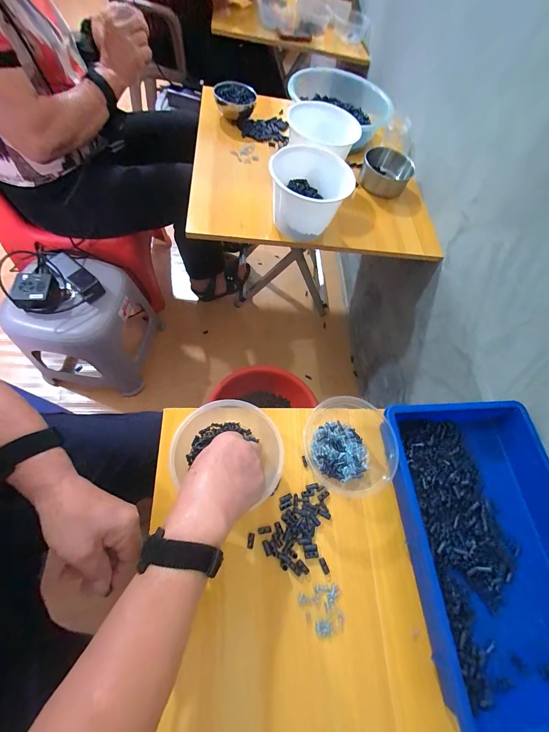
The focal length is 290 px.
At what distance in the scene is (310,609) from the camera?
0.361 meters

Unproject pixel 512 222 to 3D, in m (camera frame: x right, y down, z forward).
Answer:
(0.437, -0.264, 0.528)

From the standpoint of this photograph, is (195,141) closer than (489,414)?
No

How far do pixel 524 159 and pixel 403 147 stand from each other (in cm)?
42.1

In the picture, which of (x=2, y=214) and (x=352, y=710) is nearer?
(x=352, y=710)

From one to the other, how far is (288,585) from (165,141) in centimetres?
103.1

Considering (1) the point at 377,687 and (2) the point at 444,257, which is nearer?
(1) the point at 377,687

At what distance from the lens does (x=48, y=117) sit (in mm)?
507

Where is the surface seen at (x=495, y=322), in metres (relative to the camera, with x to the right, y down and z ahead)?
(0.414, -0.081, 0.538)

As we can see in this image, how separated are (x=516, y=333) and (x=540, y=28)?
20.22 inches

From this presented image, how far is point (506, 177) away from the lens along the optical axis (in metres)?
0.539

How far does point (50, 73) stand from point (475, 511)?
1127 millimetres

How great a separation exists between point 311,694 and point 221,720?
0.338ft

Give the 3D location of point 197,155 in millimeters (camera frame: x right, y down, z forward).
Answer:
(-205, -565, 771)

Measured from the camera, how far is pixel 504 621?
0.369 metres

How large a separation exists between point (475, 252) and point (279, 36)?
1264mm

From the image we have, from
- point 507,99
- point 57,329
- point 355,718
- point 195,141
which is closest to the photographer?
point 355,718

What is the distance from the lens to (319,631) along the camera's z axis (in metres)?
0.351

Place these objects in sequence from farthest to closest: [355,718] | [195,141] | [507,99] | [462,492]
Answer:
[195,141] → [507,99] → [462,492] → [355,718]

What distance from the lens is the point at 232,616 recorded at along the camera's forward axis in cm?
35.2

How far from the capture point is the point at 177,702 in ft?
1.038

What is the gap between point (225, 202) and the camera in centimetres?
76.4

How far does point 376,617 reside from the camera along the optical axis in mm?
364
